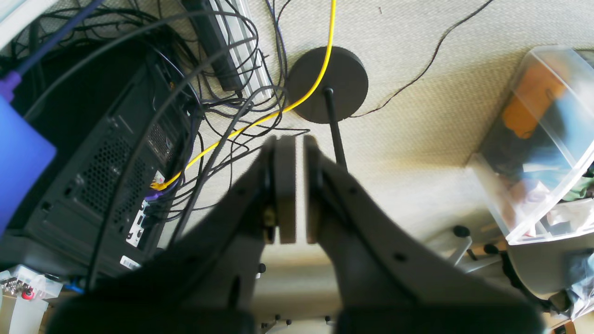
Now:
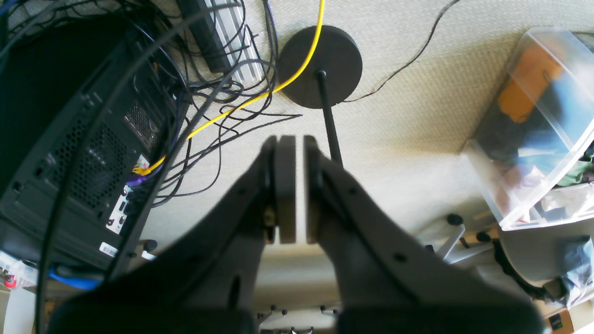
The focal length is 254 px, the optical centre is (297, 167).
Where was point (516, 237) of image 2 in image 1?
[523, 251]
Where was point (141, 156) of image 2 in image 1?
[157, 171]
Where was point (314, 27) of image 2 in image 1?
[323, 48]
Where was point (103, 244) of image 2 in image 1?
[123, 257]
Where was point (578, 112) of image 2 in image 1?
[580, 130]
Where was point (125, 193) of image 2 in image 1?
[143, 207]
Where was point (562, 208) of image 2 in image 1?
[567, 223]
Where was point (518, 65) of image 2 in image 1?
[521, 82]
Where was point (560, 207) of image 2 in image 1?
[565, 221]
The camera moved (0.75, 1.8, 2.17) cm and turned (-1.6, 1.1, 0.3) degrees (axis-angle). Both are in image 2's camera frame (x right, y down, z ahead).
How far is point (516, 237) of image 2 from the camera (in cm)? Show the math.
Same point in image 1: (523, 251)
Lens distortion: small
With the camera's turn undone = (523, 251) rotated by (1.6, -1.1, -0.3) degrees = (513, 241)
Disparity in y = 241 - 237 = 4 px, too small to triangulate
Depth ≈ 121.6 cm
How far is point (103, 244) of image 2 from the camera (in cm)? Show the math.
Same point in image 1: (123, 257)
Lens distortion: small
With the camera's turn undone = (123, 257) rotated by (1.6, -1.1, -0.3) degrees = (118, 251)
Disparity in x = 118 - 103 = 15 px
Pixels from centre = 118 - 297 = -179 px
Depth = (focal length · move right - pixels from centre · move ahead) / disparity = (254 · 0.75 - (-179) · 2.17) / 15 = (190.5 - (-388.43)) / 15 = 578.93 / 15 = 38.6 cm
